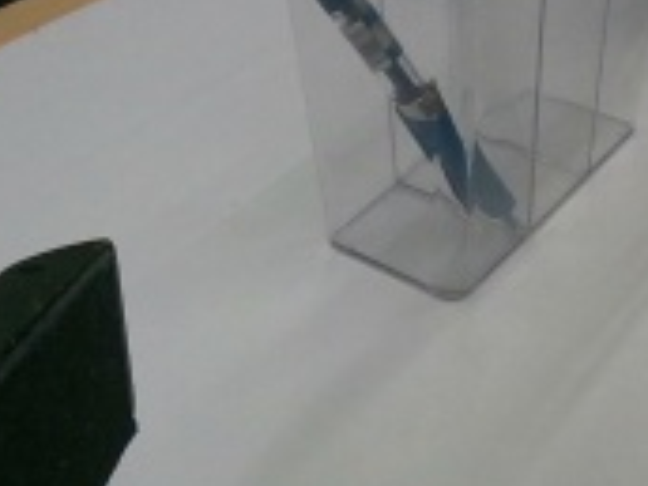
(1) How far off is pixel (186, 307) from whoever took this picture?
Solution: 10.9 in
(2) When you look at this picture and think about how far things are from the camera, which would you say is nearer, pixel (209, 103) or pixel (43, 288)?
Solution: pixel (43, 288)
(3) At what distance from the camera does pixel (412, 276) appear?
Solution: 10.6 in
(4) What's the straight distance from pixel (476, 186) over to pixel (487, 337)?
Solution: 1.8 in
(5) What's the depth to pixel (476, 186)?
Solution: 9.4 in
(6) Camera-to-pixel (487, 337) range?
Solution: 9.7 in
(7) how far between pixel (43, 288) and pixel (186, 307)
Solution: 7.5 in
